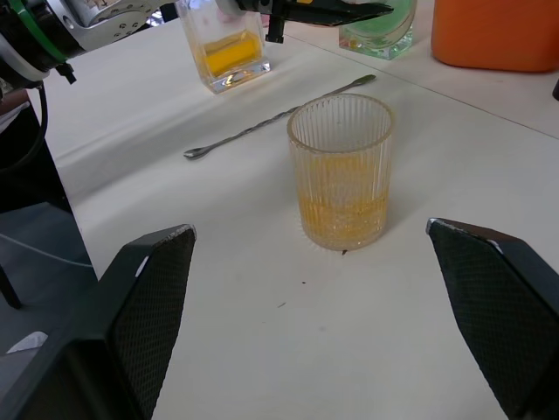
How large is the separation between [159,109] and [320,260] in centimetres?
32.2

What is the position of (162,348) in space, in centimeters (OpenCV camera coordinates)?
(-2.6, 3.1, 7.6)

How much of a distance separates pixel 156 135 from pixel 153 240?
361 mm

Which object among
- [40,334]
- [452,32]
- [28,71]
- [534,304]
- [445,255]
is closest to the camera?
[534,304]

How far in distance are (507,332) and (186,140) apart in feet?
1.21

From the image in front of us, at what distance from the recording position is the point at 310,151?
0.693 feet

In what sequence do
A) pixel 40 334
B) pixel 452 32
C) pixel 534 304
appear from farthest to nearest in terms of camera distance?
pixel 40 334, pixel 452 32, pixel 534 304

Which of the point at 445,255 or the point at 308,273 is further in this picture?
the point at 308,273

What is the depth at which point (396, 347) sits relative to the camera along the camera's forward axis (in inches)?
7.76

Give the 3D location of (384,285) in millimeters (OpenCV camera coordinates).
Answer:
(71, 52, 227)

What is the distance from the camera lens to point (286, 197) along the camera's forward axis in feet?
0.98

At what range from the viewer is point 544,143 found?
297mm

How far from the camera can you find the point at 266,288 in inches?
9.49

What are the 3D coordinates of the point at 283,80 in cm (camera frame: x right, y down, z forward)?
(0.7, -17.1, 46.1)

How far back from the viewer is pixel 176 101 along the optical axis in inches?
18.10

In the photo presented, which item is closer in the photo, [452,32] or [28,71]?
[28,71]

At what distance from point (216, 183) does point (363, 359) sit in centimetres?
20.2

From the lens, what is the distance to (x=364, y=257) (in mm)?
245

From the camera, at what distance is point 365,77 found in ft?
1.42

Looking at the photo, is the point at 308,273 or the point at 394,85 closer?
the point at 308,273

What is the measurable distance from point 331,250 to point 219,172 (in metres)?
0.14

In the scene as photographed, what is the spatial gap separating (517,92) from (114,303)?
0.43 metres

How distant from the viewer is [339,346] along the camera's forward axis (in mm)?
204
